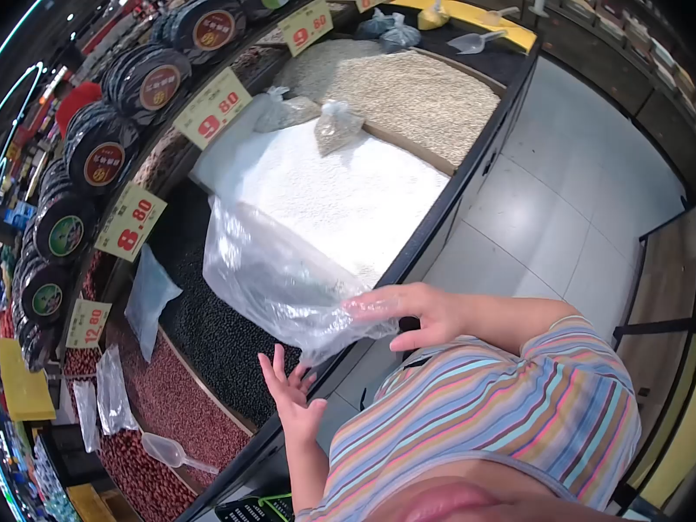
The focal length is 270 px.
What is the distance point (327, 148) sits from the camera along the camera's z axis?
0.623 metres

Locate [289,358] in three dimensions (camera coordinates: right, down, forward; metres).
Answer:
(-0.092, 0.154, 0.396)

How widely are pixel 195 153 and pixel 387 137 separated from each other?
64.2 centimetres

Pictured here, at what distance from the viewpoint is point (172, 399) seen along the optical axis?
58.7 centimetres

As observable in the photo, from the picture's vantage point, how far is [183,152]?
0.758 metres

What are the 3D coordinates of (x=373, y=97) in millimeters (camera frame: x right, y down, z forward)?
(75, -458, 645)

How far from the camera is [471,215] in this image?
1.319m

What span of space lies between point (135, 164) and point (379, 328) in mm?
679

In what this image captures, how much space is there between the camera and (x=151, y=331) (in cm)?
61.4

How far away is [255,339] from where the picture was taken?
1.846 feet

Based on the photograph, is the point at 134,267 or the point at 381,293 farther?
the point at 134,267

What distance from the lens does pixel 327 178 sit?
25.10 inches

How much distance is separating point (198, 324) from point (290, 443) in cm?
42.9

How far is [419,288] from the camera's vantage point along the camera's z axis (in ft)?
0.967

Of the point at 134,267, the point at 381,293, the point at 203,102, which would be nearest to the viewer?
the point at 381,293

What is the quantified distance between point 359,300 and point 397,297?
41mm

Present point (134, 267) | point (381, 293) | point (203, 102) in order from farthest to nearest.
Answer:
1. point (134, 267)
2. point (203, 102)
3. point (381, 293)

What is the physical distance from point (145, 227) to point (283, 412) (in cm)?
63.1

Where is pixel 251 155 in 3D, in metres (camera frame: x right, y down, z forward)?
(-0.269, -0.300, 0.676)

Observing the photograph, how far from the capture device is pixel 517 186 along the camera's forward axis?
4.332 ft

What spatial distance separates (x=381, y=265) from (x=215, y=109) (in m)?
0.609

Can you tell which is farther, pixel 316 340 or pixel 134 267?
pixel 134 267
